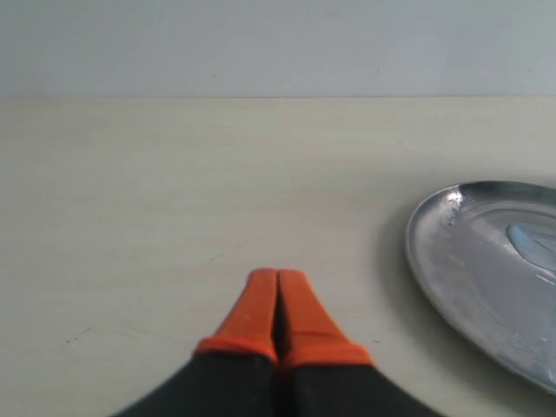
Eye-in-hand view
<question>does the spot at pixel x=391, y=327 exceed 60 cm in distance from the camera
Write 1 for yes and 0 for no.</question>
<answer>0</answer>
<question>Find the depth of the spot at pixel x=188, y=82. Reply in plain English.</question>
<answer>It's roughly 65.5 cm from the lens.</answer>
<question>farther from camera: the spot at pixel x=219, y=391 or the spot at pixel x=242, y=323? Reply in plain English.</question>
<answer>I think the spot at pixel x=242, y=323.</answer>
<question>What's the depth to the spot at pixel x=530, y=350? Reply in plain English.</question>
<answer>It's about 30.2 cm away.</answer>
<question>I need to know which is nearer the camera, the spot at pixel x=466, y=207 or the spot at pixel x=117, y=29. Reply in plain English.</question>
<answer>the spot at pixel x=466, y=207</answer>
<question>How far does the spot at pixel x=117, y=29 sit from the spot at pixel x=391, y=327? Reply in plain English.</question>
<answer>About 52.8 cm.</answer>
